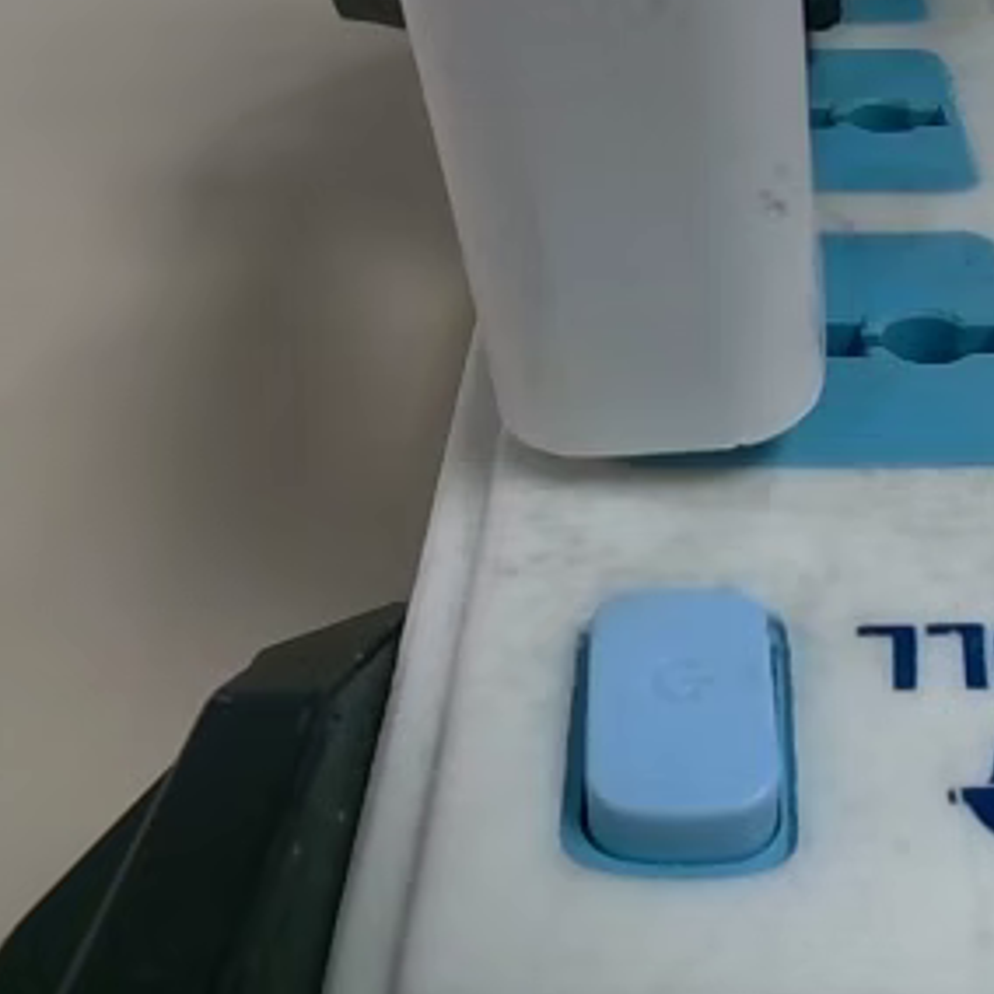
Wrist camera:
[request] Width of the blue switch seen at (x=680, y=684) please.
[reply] 1.1 centimeters
